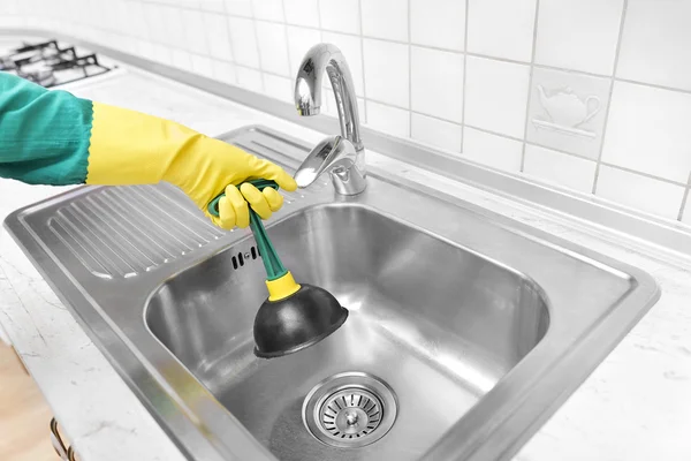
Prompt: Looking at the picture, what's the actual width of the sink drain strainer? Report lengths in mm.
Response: 117mm

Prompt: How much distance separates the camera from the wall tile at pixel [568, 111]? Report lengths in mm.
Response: 1055mm

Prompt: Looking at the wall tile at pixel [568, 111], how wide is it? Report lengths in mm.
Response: 117mm

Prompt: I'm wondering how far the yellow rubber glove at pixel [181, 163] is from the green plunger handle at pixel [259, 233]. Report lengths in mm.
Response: 124mm

